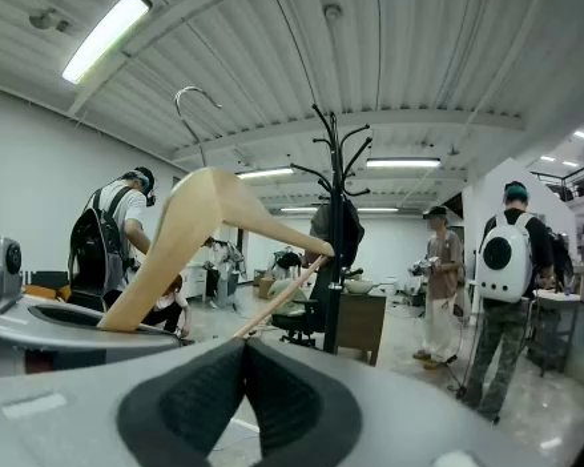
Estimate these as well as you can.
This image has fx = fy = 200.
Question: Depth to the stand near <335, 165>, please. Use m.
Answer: 0.871 metres

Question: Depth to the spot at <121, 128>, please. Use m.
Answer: 2.223 metres

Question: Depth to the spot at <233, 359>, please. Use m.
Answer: 0.090 metres

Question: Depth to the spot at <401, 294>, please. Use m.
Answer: 5.100 metres

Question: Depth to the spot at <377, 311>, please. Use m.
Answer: 1.897 metres

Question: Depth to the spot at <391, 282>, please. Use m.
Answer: 5.175 metres

